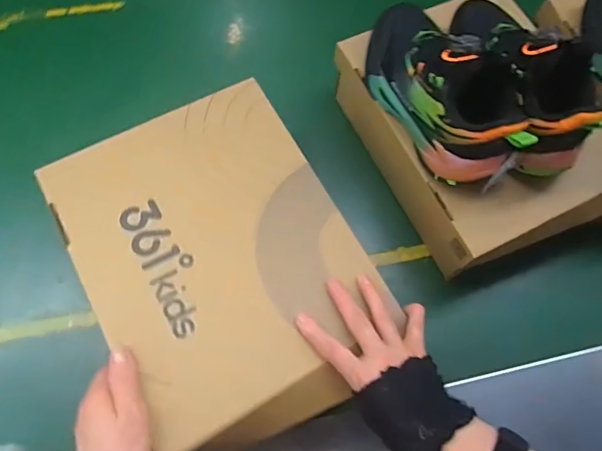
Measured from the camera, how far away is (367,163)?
672mm

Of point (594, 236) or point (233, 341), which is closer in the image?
point (233, 341)

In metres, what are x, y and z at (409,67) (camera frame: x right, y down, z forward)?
(0.110, -0.161, 0.476)

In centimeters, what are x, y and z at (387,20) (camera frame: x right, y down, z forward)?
(9.6, -22.9, 51.9)

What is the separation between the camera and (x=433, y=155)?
0.48 metres

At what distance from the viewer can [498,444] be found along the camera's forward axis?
365mm

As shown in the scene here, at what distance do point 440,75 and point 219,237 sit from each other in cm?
25.8

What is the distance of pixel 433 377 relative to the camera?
409mm

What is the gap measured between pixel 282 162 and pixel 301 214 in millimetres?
61

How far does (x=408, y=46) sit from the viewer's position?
1.619ft

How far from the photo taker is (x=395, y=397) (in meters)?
0.39

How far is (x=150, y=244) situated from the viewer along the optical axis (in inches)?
17.83

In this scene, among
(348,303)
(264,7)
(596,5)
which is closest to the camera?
(348,303)

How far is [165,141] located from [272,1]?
1.170ft

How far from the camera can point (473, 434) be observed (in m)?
0.37

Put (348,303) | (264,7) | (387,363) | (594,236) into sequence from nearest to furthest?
(387,363) → (348,303) → (594,236) → (264,7)

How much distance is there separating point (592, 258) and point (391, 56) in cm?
39.2

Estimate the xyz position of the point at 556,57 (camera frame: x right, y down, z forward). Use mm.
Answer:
(225, -147, 406)

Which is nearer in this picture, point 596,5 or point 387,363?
point 387,363

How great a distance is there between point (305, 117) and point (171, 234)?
0.33 metres

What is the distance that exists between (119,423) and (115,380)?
0.110ft

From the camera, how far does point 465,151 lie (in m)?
0.45
